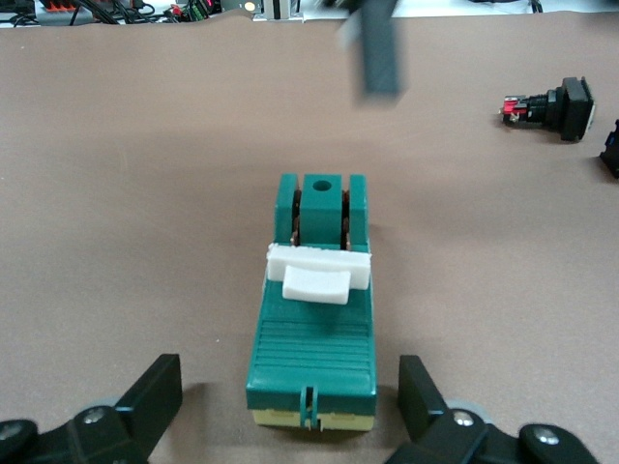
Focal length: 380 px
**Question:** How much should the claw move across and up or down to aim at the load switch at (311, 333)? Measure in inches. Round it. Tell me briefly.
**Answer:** About 0in to the right and 1in up.

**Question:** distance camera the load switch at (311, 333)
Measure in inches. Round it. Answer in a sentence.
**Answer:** The depth is 5in.

